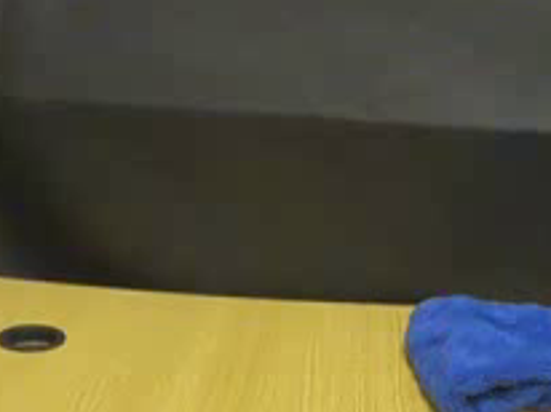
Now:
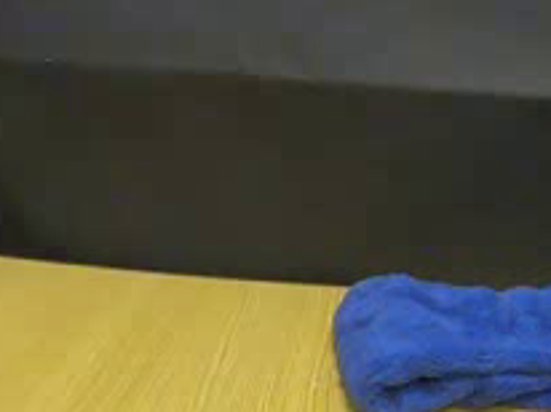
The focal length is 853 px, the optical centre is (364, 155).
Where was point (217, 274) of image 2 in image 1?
[286, 296]
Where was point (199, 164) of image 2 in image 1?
[268, 196]
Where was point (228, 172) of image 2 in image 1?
[296, 203]
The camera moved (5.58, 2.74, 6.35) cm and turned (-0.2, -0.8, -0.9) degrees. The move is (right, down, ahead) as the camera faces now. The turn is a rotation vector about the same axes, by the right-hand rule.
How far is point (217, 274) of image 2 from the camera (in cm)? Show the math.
Match in image 1: (286, 296)
Lens distortion: too large to triangulate
Depth ≈ 65.3 cm
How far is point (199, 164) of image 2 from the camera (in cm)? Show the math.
Match in image 1: (268, 196)
Lens distortion: too large to triangulate
Depth ≈ 63.8 cm
